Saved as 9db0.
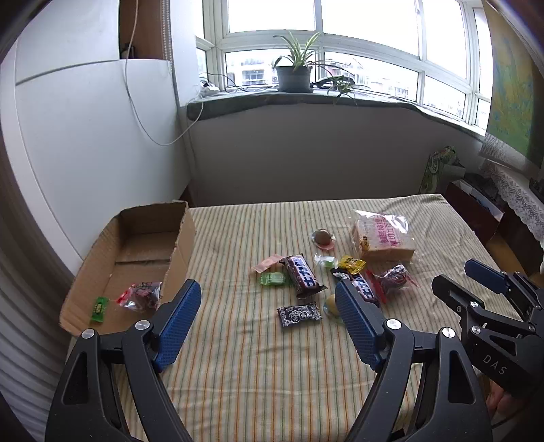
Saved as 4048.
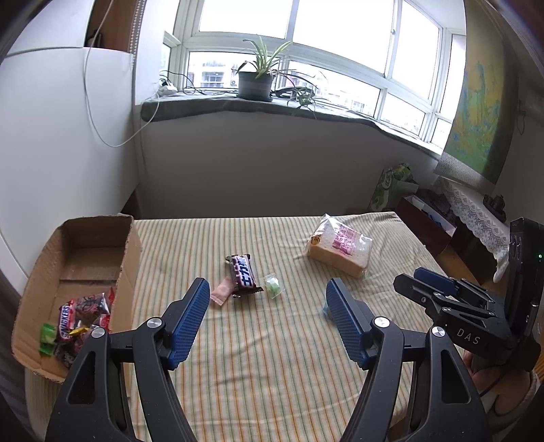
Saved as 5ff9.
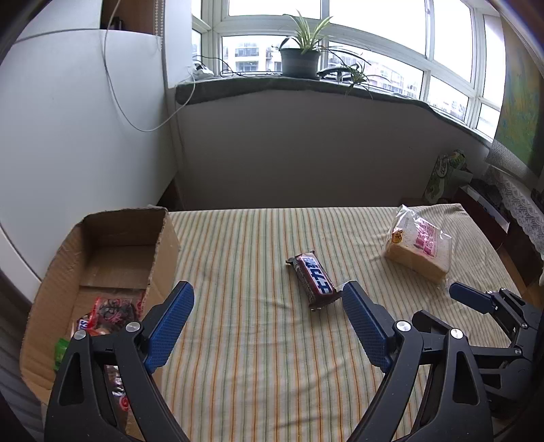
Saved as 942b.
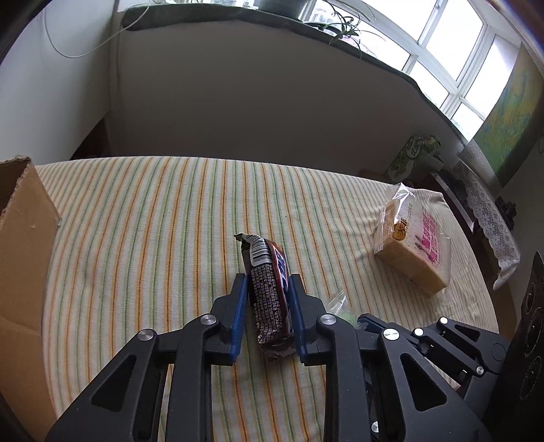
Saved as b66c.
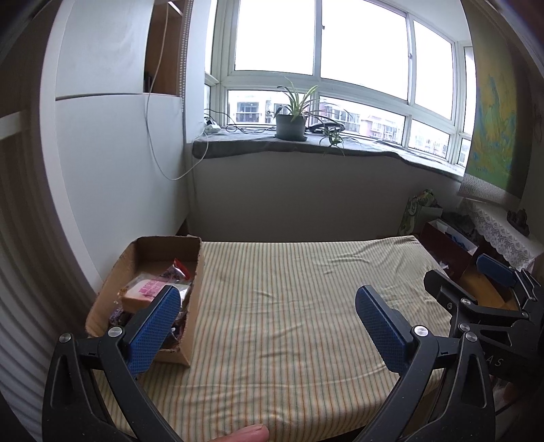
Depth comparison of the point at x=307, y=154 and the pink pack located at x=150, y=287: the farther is the point at x=307, y=154.
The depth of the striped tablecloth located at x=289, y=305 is 0.353 m.
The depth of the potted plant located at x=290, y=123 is 0.804 m.
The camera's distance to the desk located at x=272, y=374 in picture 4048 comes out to 0.191 m.
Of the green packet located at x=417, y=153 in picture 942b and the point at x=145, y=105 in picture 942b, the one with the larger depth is the green packet located at x=417, y=153 in picture 942b.
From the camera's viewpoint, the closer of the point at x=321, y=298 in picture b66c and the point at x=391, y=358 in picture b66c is the point at x=391, y=358 in picture b66c.
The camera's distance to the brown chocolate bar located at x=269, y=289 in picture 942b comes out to 0.107 m.
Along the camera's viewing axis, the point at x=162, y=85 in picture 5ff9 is 0.485 m out.
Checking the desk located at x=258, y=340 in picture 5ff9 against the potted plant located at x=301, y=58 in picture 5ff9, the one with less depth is the desk.
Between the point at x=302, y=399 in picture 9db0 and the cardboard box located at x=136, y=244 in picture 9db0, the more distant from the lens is the cardboard box located at x=136, y=244 in picture 9db0.
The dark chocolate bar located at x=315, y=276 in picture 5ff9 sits 0.216 m from the camera.
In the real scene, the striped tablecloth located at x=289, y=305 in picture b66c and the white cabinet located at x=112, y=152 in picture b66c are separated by 0.478 m, point to point.
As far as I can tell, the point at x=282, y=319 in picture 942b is 0.101 m from the camera.
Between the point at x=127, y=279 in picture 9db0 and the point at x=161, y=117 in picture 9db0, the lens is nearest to the point at x=127, y=279 in picture 9db0.
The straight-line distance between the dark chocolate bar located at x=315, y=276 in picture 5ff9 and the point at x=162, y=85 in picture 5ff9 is 0.681 m.
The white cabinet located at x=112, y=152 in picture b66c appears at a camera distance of 0.336 m.
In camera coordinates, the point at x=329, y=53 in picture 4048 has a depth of 1.079 m.
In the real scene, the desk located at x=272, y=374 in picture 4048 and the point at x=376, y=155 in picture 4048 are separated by 0.944 m, point to point.
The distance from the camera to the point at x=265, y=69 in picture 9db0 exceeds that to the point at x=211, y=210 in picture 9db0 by 0.724 m.
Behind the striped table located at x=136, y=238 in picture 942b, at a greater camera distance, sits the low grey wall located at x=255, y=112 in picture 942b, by 0.410 m.
